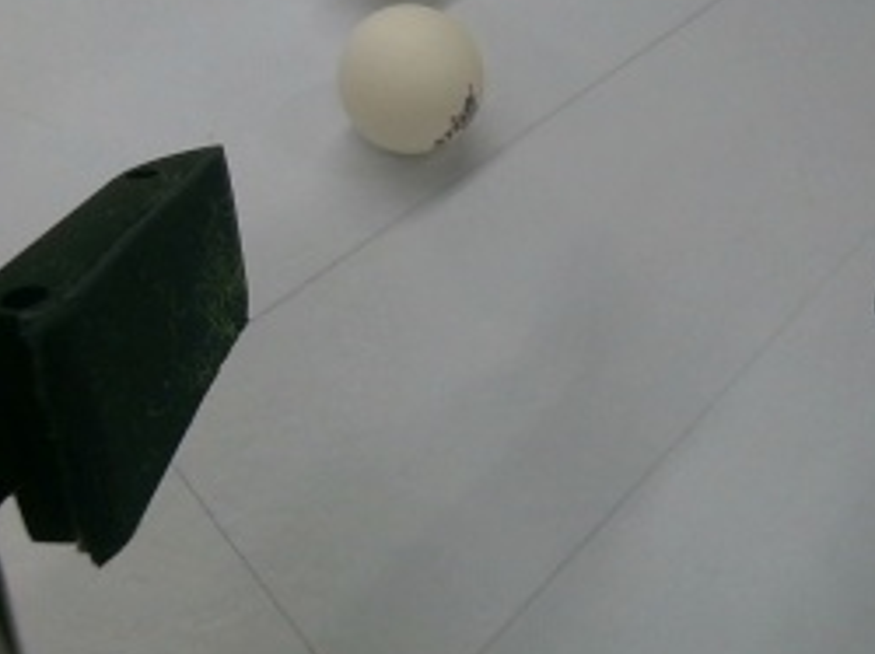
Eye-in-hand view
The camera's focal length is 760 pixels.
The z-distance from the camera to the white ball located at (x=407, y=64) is 195 millimeters.
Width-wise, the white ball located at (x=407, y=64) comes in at 37 millimeters.
